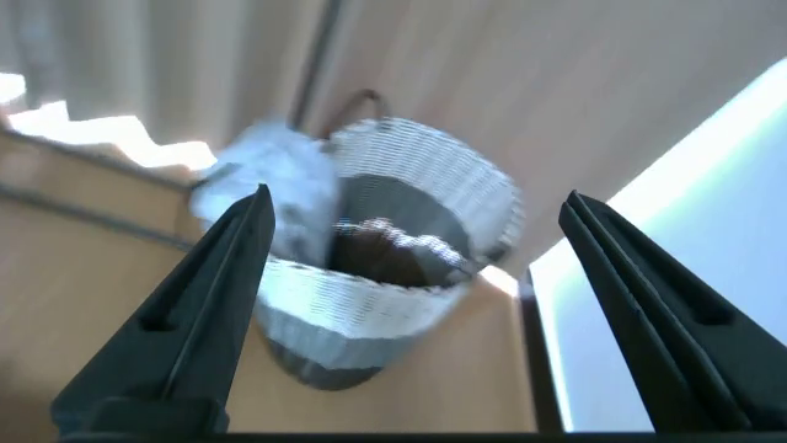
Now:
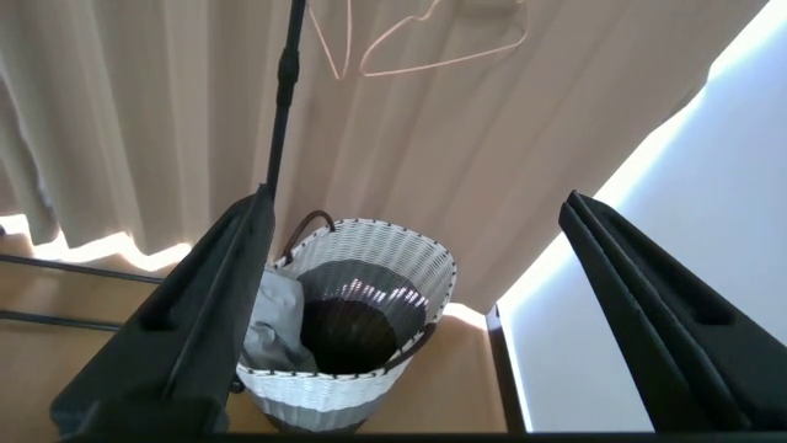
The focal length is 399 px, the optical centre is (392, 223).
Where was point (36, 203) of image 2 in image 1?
[21, 58]
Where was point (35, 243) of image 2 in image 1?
[20, 109]
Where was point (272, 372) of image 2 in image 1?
[300, 265]
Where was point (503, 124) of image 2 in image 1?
[603, 31]
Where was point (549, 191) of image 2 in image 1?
[629, 133]
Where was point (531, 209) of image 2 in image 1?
[602, 155]
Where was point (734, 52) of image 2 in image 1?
out of view
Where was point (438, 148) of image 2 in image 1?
[517, 52]
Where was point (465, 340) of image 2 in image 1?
[490, 307]
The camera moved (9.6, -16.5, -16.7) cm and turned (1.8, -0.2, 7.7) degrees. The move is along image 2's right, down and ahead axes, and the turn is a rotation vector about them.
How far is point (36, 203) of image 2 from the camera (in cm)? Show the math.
In image 1: (21, 58)
Lens distortion: too large to triangulate
Depth by eye ≈ 101.4 cm
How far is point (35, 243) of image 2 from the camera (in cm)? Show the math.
In image 1: (20, 109)
Lens distortion: too large to triangulate
Depth by eye ≈ 109.5 cm
